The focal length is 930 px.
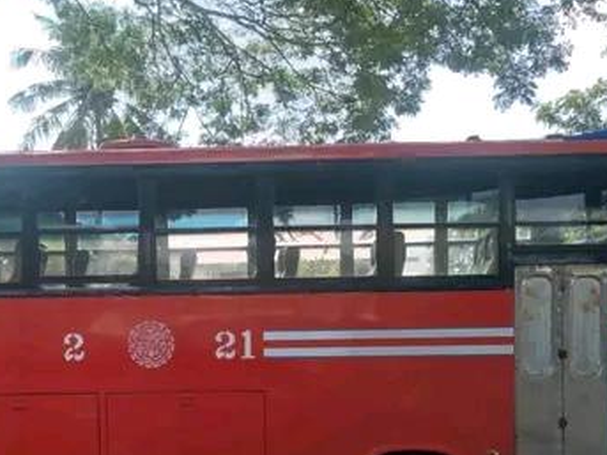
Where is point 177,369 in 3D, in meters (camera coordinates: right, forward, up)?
(-0.92, 6.70, -1.04)

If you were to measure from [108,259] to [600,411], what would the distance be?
375cm

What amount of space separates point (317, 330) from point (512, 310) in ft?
4.61

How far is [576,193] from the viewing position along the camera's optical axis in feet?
23.3

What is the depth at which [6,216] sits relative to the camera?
21.9ft

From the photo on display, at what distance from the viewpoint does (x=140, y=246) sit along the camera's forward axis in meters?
6.76

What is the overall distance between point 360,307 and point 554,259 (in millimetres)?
1442

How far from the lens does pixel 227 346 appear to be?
674 cm

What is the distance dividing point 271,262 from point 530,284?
1.87 m

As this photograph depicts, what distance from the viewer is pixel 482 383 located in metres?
6.88

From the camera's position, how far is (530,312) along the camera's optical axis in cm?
695

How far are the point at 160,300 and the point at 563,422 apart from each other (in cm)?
307

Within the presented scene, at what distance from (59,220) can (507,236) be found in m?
3.26

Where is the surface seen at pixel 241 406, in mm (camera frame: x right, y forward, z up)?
(-453, 6739, -1315)

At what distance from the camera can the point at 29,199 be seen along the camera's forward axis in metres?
6.67

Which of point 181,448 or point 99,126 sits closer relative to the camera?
point 181,448

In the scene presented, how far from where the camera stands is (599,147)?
7.13 m

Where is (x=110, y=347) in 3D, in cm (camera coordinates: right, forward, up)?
(-141, 665, -88)

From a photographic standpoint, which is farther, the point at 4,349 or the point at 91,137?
the point at 91,137

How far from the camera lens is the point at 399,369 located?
6.83m

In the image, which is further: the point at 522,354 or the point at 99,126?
the point at 99,126
